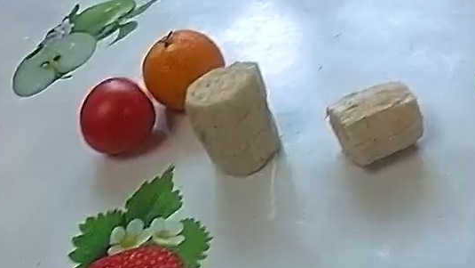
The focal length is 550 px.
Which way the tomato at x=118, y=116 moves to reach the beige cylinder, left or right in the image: right.
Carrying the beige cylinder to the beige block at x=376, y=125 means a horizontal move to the right in the frame.
